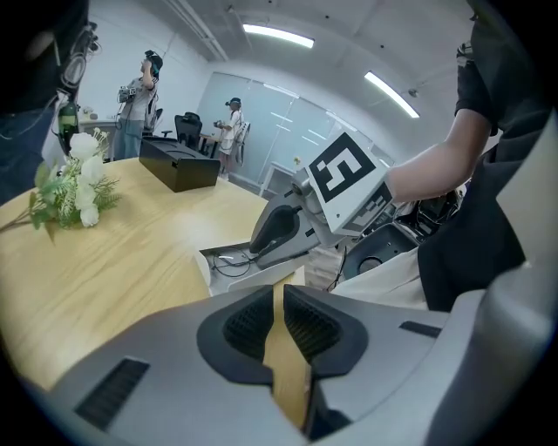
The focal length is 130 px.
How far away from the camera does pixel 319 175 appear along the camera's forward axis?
0.418 feet

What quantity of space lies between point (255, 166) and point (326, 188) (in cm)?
359.4

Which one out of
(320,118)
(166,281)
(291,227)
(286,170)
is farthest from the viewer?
(320,118)

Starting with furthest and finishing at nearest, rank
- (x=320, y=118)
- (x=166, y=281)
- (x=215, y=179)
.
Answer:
(x=320, y=118) > (x=215, y=179) > (x=166, y=281)

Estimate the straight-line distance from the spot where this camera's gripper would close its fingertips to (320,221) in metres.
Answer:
0.078

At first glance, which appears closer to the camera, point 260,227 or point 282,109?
point 260,227

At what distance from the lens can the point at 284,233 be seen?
217mm

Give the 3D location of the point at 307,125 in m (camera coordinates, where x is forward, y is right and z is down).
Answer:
(2.910, 0.739, -2.452)

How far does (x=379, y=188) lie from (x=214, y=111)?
4.245 m

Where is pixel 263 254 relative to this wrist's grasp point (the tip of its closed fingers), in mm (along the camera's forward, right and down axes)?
(80, -29, -5)

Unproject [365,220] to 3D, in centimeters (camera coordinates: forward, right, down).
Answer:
(11.4, 8.4, -0.1)

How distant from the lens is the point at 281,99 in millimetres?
2612

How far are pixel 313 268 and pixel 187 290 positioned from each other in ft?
5.249

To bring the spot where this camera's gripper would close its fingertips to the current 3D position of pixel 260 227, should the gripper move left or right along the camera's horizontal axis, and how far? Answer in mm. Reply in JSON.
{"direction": "left", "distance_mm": 37}

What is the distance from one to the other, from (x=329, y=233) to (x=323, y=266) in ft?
5.660

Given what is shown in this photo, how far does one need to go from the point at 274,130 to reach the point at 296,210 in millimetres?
3611

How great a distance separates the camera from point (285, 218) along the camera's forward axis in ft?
0.662

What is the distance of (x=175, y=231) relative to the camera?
0.191 meters

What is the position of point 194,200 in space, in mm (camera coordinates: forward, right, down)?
(280, -197, -49)

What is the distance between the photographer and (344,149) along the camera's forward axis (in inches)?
4.28

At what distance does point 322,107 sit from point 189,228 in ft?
13.263

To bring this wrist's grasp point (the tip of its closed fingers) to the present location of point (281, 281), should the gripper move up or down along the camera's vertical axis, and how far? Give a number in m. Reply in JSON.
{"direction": "down", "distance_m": 0.045}

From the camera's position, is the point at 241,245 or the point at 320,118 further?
the point at 320,118

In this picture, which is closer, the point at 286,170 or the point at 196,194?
the point at 196,194

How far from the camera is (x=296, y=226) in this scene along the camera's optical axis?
0.171 meters

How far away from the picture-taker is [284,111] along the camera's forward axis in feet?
9.049

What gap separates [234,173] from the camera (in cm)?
342.2
